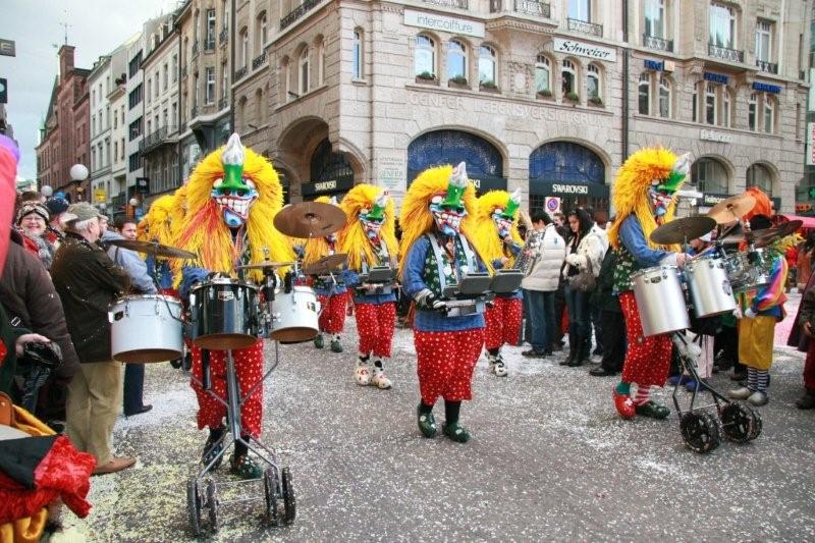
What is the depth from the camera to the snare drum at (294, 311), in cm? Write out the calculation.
Edge pixels: (294, 286), (294, 343)
Actual span across the line of sight ≈ 30.8 cm
Span in pixels = 343 - 286 = 57 px
Focal length ≈ 640 px
Distance from the camera = focal length × actual span / span in pixels = 640 × 30.8 / 57 = 345.8 cm
